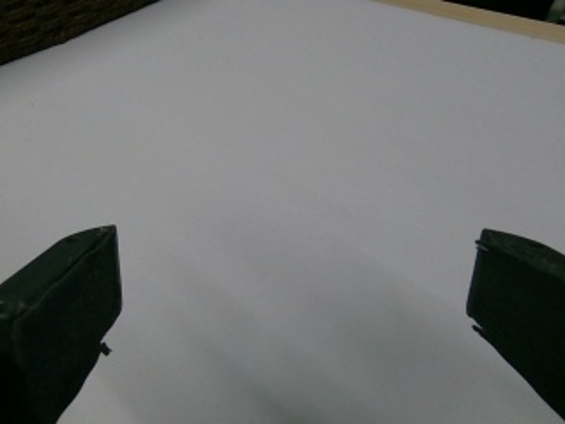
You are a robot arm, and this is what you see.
| the spot at <209, 281> vs the spot at <71, 82> closest | spot at <209, 281> |
| camera range to the spot at <408, 225> (centimeters) | 21.0 |
| depth at the spot at <557, 105> (centimeters) | 27.9 |
| the spot at <355, 274> depth from viewpoint (centimeters) | 19.0 |
| the spot at <244, 39> depth estimate (centimeters) | 35.0 |
| sensor-to-spot at <352, 225> distance (centimeters) | 21.0 |
